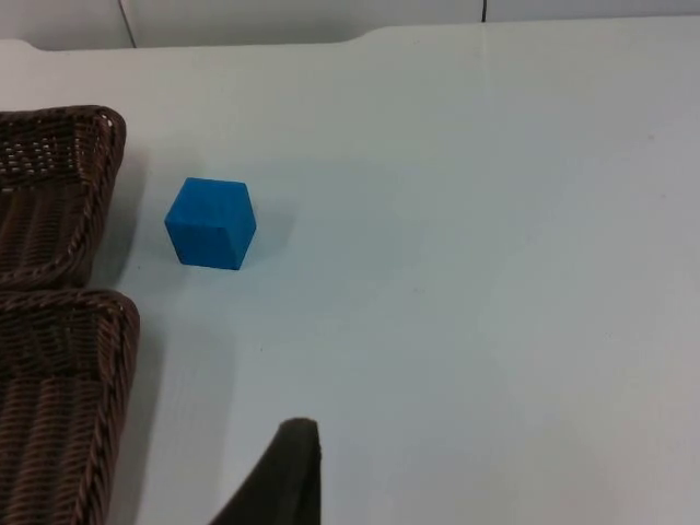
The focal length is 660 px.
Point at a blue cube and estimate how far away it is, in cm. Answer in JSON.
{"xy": [210, 219], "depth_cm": 49.0}
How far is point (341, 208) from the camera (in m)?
0.559
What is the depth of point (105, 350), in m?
0.429
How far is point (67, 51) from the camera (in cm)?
74.5
